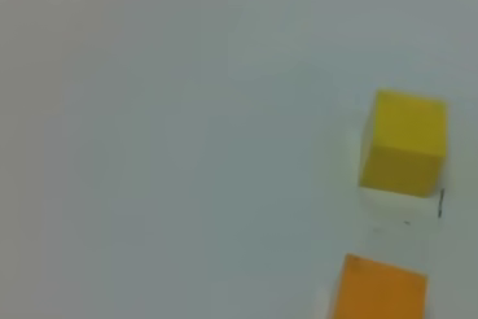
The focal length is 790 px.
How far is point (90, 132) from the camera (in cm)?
43.7
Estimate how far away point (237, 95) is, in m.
0.472
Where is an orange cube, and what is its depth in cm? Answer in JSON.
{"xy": [375, 315], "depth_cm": 35.5}
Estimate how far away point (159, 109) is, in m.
0.455
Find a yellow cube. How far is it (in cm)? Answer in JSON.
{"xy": [404, 139], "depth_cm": 41.8}
